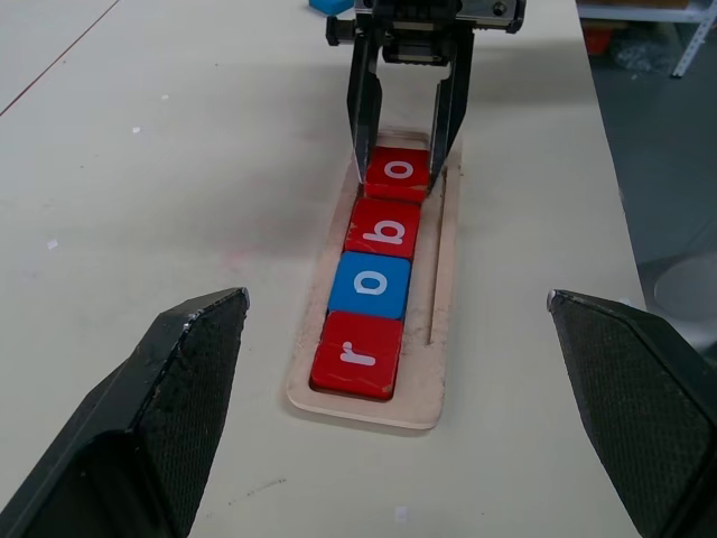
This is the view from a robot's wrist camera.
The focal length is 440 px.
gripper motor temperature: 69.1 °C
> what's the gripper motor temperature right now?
the gripper motor is at 69.1 °C.
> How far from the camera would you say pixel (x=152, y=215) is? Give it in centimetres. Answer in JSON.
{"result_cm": 22.4}
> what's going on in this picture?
a robot gripper is holding a red letter tile at the end of a wooden tray with other red and blue letter tiles on a white table.
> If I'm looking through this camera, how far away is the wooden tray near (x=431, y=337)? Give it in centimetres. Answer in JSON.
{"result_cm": 18.2}
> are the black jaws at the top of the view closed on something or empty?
they're closed around a red tile.
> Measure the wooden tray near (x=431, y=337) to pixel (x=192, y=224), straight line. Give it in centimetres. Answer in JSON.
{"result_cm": 13.1}
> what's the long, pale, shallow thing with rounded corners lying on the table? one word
tray
